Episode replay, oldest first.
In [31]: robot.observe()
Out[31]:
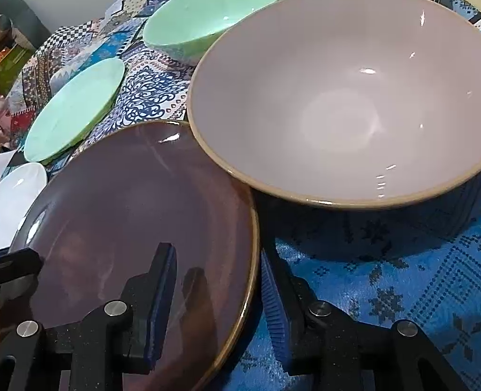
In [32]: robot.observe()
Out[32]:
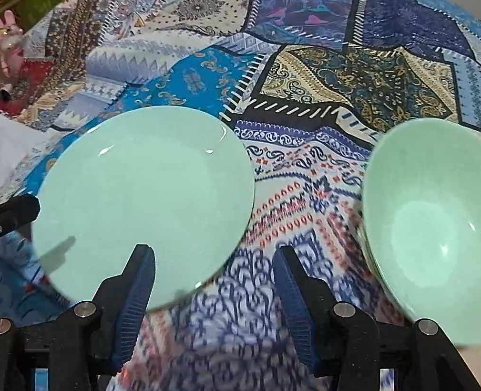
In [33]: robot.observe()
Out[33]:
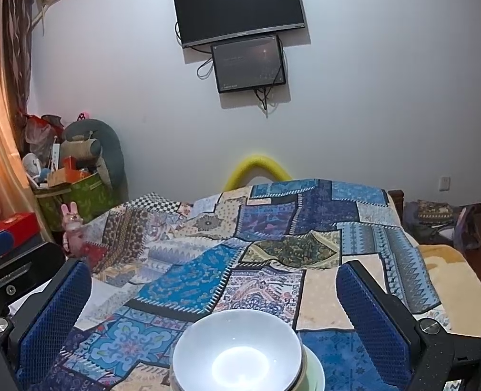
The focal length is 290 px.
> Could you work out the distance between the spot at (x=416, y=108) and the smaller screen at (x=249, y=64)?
103.6 cm.
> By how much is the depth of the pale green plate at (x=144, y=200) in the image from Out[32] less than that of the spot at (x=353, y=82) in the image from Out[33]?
129.8 cm.
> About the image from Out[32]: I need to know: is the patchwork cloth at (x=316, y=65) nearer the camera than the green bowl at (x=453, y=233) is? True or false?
False.
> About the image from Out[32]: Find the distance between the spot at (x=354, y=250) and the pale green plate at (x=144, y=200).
15.4 cm.
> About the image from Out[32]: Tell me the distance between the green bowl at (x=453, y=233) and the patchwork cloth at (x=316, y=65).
21.0 cm.
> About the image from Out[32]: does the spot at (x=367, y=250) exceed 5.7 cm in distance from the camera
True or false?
True.
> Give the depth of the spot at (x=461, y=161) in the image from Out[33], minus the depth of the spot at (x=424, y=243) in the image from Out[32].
136.6 cm.
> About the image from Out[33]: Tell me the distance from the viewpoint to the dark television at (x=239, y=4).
139.1 cm.
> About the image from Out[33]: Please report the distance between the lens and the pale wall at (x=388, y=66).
144.1 cm.
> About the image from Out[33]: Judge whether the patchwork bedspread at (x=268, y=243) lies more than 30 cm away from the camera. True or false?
True.
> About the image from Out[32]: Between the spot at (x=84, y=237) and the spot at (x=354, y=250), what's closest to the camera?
The spot at (x=354, y=250).
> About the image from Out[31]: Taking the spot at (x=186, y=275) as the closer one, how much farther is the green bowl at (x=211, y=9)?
14.3 cm.
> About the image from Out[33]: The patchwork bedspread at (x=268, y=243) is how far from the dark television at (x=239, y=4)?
134.1 cm.
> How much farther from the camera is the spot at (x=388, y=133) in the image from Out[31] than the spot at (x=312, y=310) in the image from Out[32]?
5.8 cm.
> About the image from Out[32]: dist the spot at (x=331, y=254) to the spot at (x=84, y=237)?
17.5 cm.
